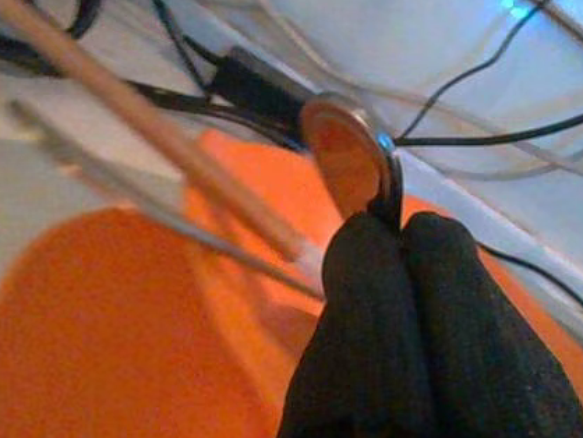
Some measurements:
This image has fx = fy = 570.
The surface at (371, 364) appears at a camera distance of 61 millimetres.
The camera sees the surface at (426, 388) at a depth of 61 millimetres.
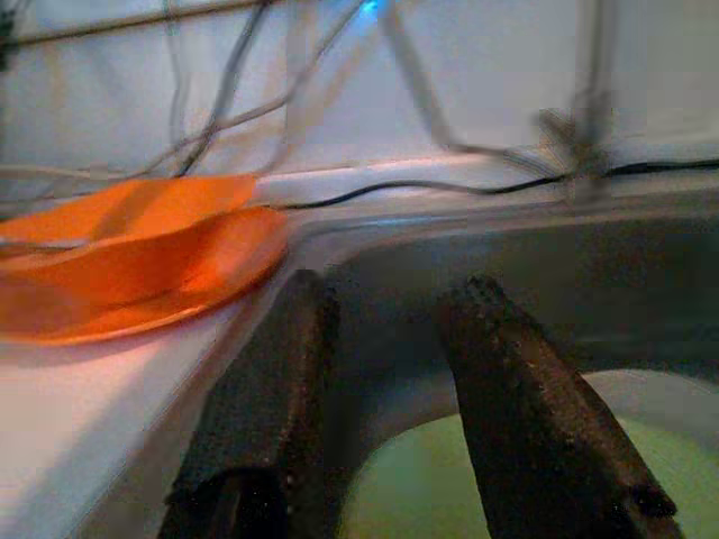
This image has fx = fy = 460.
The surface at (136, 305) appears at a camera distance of 308 millimetres.
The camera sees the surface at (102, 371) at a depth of 250 millimetres.
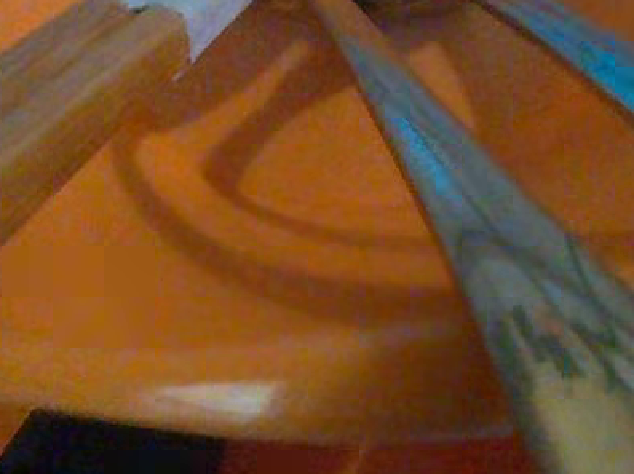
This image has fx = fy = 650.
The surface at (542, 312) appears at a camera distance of 66 millimetres.
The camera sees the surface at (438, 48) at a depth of 120 millimetres.
